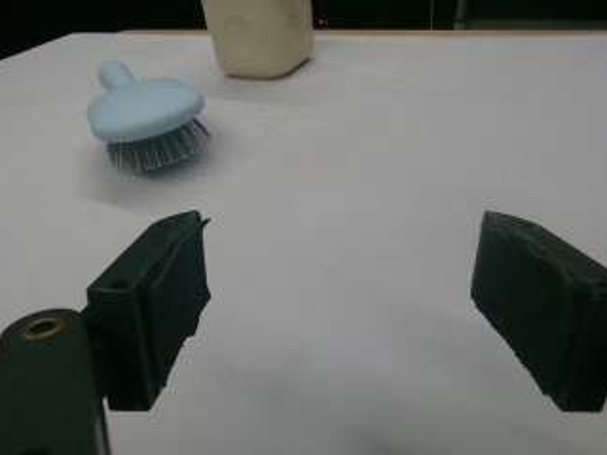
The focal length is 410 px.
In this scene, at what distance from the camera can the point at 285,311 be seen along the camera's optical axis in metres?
0.168

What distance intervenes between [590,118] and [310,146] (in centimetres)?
17.9

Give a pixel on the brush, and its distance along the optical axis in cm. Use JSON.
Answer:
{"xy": [143, 118], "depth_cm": 23.0}

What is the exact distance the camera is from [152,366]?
74 mm

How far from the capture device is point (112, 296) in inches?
2.66

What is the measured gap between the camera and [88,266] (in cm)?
20.5

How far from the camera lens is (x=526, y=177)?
219mm

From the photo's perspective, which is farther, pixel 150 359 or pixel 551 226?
pixel 551 226

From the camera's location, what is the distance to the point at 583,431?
12.0 centimetres

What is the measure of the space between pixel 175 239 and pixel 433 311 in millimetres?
111

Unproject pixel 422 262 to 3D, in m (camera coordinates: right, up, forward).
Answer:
(0.052, -0.015, 0.180)

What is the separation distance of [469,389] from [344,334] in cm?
4.6

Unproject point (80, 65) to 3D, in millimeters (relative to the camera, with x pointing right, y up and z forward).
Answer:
(-275, 201, 508)

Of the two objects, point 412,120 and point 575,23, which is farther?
point 575,23

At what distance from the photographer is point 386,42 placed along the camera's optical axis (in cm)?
43.4

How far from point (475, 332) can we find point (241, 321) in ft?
0.293

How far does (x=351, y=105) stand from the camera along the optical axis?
0.318 m

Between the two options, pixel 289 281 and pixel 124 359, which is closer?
pixel 124 359

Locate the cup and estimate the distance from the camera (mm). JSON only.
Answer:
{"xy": [257, 36], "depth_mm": 355}
